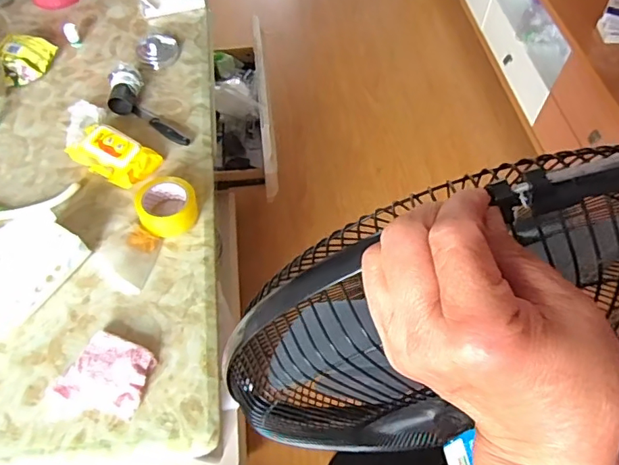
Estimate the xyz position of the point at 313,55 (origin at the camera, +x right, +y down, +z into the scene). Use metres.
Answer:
(0.013, -0.644, 1.822)

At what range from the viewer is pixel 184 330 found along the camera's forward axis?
32.14 inches

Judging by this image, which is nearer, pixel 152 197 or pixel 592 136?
pixel 152 197

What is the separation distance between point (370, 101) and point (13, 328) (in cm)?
127.7

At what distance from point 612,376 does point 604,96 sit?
1234 mm

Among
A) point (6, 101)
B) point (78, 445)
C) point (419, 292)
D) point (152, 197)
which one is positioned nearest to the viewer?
point (419, 292)

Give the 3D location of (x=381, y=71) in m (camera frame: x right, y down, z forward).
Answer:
(0.255, -0.571, 1.776)

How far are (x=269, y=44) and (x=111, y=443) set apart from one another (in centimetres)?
143.5

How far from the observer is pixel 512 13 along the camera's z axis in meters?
1.544

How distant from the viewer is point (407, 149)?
5.217 ft

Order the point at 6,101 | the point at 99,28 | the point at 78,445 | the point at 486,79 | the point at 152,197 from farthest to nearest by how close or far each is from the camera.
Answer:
the point at 486,79 → the point at 99,28 → the point at 6,101 → the point at 152,197 → the point at 78,445

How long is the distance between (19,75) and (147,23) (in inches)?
12.57

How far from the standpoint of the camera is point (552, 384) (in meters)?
0.178

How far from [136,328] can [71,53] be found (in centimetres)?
73.0

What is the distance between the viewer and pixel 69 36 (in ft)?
3.828

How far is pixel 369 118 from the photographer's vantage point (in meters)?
1.672

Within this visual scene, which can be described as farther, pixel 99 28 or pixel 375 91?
pixel 375 91

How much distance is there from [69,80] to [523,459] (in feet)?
3.948

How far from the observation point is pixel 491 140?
5.132ft

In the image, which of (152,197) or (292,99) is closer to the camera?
(152,197)

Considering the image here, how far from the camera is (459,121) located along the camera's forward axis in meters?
1.620

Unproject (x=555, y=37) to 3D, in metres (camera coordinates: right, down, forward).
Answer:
(0.702, -0.556, 1.430)

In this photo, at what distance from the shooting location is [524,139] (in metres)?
1.547
